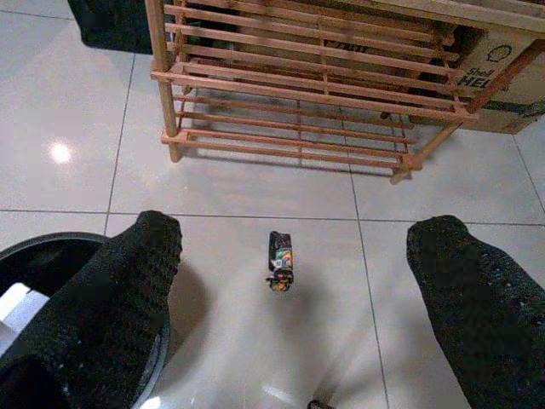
Q1. how far between point column 121, row 181 and point column 139, row 221
In centimetres, please. Format: JSON
A1. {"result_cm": 69.2}

Q2. In this image, which is closer: point column 207, row 209 or point column 96, row 393? Format: JSON
A2. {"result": "point column 96, row 393"}

Q3. Point column 326, row 375 and point column 530, row 302: distance? In centimetres, please. Format: JSON
A3. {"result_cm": 64.9}

Q4. Is the camera more than 10 centimeters away from point column 530, row 302? Format: JSON
A4. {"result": false}

Q5. Need depth of point column 139, row 221 from the camera. In centimetres, please. Format: JSON
A5. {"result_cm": 9.3}

Q6. Estimate the camera's range to point column 304, row 369. In centimetres, please. Format: JSON
A6. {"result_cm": 63.2}

Q7. How far does the camera sit from point column 326, row 375? In centimetres, please. Format: JSON
A7. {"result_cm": 63.4}

Q8. depth of point column 121, row 181
In centimetres, please. Format: JSON
A8. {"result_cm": 72.3}

